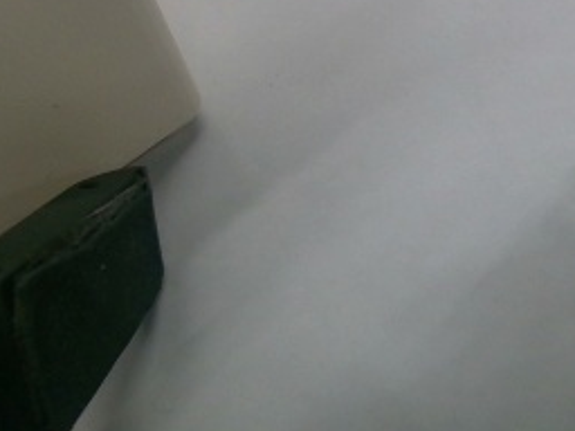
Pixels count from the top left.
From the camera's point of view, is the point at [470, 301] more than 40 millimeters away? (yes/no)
Yes
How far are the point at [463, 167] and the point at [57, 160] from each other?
77 millimeters
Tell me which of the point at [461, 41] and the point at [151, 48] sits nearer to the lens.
The point at [151, 48]
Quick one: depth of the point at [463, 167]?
99 millimeters
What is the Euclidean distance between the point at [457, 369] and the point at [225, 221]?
53 millimeters
